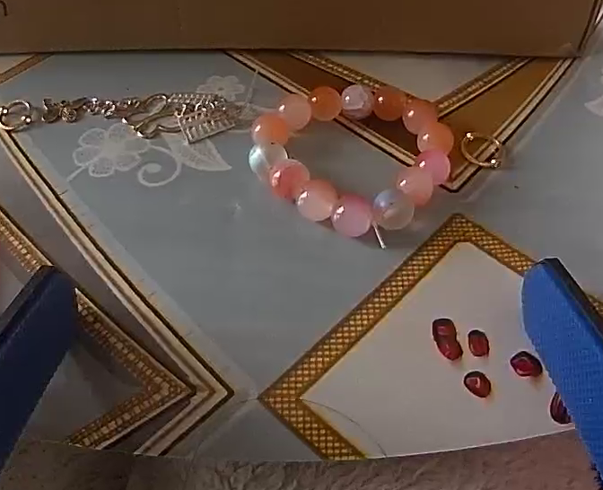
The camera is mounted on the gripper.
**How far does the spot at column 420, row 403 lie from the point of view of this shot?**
About 0.117 metres.

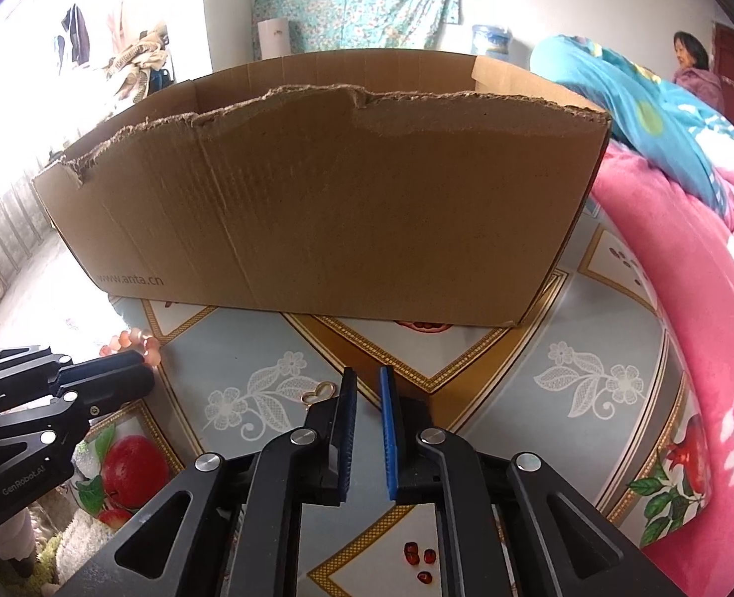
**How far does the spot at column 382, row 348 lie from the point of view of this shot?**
About 0.147 metres.

